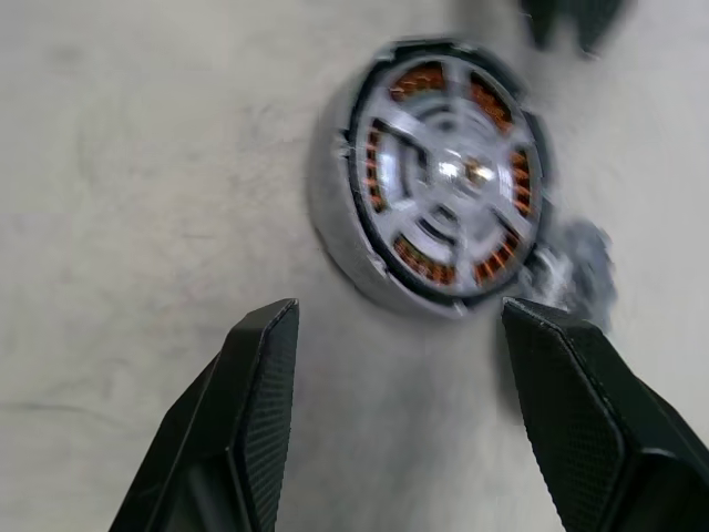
i need the depth for pixel (x=516, y=365)
(Unit: cm) Digits only.
9.3

Is pixel (x=581, y=376) farther from the camera than pixel (x=290, y=51)?
no

closer one? pixel (x=471, y=49) / pixel (x=250, y=463)
pixel (x=250, y=463)

From the camera, how far is pixel (x=232, y=139)? (Unit: cm) Digits only.
12.5

If I'm looking through this camera, how far away is pixel (x=240, y=366)? (Unit: cm) Digits only.
7.0

Roughly how far is pixel (x=232, y=139) from pixel (x=250, y=463) in the actual scene? (Unit: cm) Digits only.
9.2

